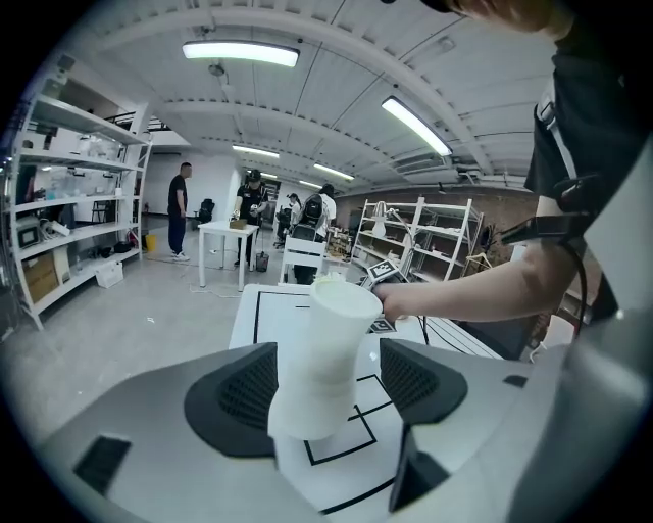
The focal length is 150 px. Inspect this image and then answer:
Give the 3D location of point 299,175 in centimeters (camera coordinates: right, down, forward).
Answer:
(-114.9, -349.9, 547.9)

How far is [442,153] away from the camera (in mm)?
1633

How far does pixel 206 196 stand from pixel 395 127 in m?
5.878

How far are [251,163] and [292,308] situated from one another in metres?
6.896

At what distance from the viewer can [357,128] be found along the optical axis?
2281 mm

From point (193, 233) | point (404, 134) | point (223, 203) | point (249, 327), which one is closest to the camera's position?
point (249, 327)

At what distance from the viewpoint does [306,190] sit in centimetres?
568.6

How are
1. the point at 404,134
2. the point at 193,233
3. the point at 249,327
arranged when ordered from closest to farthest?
1. the point at 249,327
2. the point at 404,134
3. the point at 193,233

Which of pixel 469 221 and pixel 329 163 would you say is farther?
pixel 329 163

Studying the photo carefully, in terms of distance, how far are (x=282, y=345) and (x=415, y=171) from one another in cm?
379.2

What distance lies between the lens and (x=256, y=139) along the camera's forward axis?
10.724ft

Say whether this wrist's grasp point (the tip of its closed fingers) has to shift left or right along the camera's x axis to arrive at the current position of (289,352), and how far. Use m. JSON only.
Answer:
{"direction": "left", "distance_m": 0.090}

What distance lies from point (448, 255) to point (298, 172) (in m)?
5.830

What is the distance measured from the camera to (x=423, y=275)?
269.5cm

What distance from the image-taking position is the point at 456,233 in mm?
1999

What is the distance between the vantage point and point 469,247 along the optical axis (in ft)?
6.757

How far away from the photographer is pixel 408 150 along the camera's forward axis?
249.2 centimetres

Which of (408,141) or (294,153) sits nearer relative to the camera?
(408,141)

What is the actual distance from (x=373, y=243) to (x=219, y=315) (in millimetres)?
4137

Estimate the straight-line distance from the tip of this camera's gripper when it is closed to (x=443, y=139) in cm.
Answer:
259.2

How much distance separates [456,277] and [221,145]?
7.000 metres

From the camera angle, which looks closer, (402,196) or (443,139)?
(443,139)

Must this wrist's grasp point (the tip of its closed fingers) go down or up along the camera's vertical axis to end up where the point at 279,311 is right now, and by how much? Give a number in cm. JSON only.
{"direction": "down", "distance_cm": 7.7}

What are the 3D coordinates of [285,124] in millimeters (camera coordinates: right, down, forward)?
(-857, -2761, 2344)

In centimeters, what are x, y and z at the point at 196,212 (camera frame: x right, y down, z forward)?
(-460.7, -179.4, 424.0)

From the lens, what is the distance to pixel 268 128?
269.2 centimetres

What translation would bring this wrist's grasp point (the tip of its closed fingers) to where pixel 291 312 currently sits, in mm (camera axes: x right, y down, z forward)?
(-114, 81, 307)
